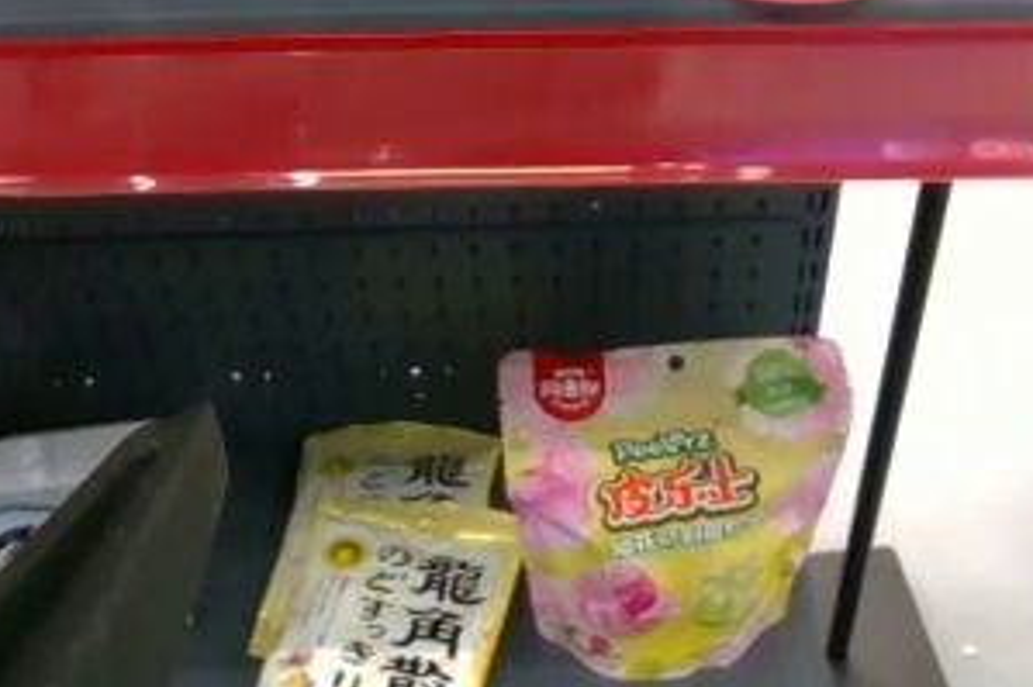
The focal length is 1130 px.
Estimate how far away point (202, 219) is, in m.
0.703
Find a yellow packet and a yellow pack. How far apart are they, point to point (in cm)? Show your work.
Yellow packet: at (381, 661), depth ≈ 64.3 cm
Yellow pack: at (675, 443), depth ≈ 56.6 cm
Gap across the image ≈ 20.0 cm
Depth gap = 64.3 − 56.6 = 7.7 cm
Total distance = √(gap across the image² + depth gap²) = √(20.0² + 7.7²) = 21.4 cm
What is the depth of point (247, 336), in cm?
75.8
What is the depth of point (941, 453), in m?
1.489
